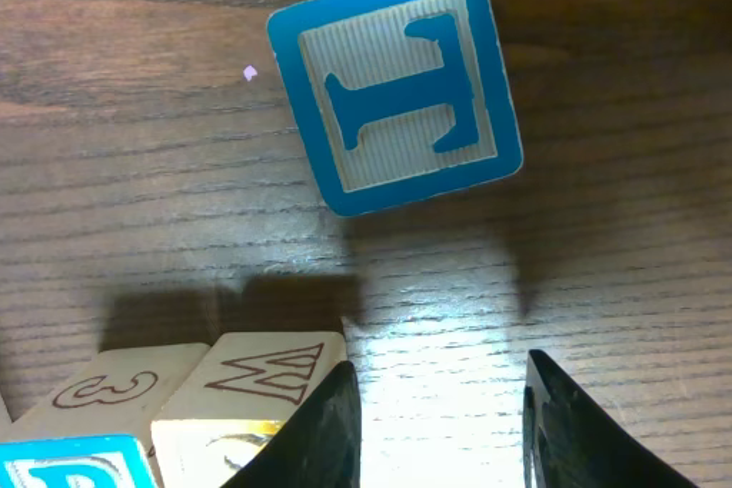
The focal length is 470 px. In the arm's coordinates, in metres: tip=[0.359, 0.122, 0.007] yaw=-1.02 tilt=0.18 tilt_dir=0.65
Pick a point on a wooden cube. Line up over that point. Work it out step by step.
Wooden cube: pixel (109, 401)
Going straight down, the gripper lands at: (430, 357)
Error right in the picture ≈ -0.063 m
Error up in the picture ≈ 0.001 m
Picture right, in the arm's axes = (cos(yaw), sin(yaw)) = (cos(-1.02), sin(-1.02)) = (0.523, -0.852)
Picture up, in the arm's axes = (-sin(yaw), cos(yaw)) = (0.852, 0.523)
Move = error right × picture right + error up × picture up = -0.063 × (0.523, -0.852) + 0.001 × (0.852, 0.523) = (-0.032, 0.054) m
New position = tip + move = (0.359, 0.122) + (-0.032, 0.054) = (0.327, 0.176) m
Length of the move = √((-0.032)² + 0.054²) = 0.063 m
Lined up already (within 0.02 m)? 0.063 ≥ 0.02, so no
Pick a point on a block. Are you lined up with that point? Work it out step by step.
Block: pixel (388, 50)
Going straight down, the gripper lands at: (430, 357)
Error right in the picture ≈ -0.005 m
Error up in the picture ≈ 0.065 m
Picture right, in the arm's axes = (cos(yaw), sin(yaw)) = (cos(-1.02), sin(-1.02)) = (0.523, -0.852)
Picture up, in the arm's axes = (-sin(yaw), cos(yaw)) = (0.852, 0.523)
Move = error right × picture right + error up × picture up = -0.005 × (0.523, -0.852) + 0.065 × (0.852, 0.523) = (0.053, 0.038) m
New position = tip + move = (0.359, 0.122) + (0.053, 0.038) = (0.412, 0.160) m
Length of the move = √(0.053² + 0.038²) = 0.065 m
Lined up (within 0.02 m)? 0.065 ≥ 0.02, so no
